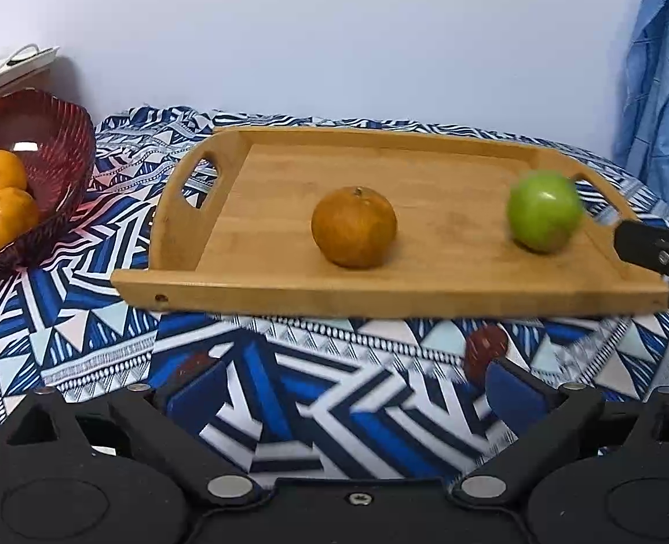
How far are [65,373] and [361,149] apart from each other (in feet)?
1.116

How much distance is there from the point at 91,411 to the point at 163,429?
0.022 meters

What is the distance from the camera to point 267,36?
555 millimetres

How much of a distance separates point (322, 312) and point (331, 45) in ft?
1.557

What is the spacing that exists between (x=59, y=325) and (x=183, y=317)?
9.1cm

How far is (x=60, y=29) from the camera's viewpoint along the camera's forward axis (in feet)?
1.691

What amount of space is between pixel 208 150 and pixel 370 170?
149 mm

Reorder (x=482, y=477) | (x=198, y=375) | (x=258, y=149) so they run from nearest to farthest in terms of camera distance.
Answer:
(x=482, y=477)
(x=198, y=375)
(x=258, y=149)

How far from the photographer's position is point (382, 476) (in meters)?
0.177

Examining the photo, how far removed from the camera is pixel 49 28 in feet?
1.678

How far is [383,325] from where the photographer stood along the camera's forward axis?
0.245 metres

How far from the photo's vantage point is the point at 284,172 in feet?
1.249

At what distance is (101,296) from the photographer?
261mm

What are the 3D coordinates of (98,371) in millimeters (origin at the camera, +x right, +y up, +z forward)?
(-134, -57, 215)

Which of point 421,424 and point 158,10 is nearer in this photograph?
point 421,424

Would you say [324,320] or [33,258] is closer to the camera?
[324,320]

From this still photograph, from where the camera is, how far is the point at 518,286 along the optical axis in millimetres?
232

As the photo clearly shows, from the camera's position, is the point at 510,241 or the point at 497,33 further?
the point at 497,33

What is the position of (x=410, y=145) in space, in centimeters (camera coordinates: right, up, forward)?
(7.9, 13.2, 43.2)

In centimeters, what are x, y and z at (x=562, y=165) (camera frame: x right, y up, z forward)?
(23.1, 10.7, 38.7)

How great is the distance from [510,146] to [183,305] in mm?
373

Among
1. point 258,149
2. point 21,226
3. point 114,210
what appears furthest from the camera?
point 258,149

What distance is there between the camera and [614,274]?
0.277 meters
